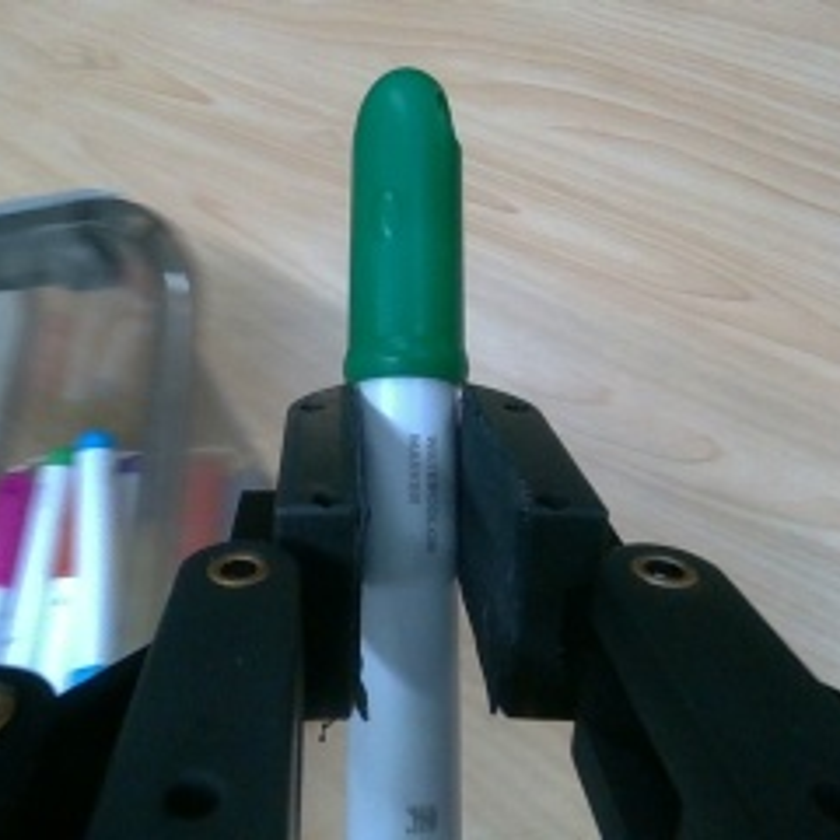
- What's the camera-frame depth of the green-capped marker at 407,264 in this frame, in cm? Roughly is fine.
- Estimated at 10 cm.
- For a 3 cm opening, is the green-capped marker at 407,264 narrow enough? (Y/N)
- Y
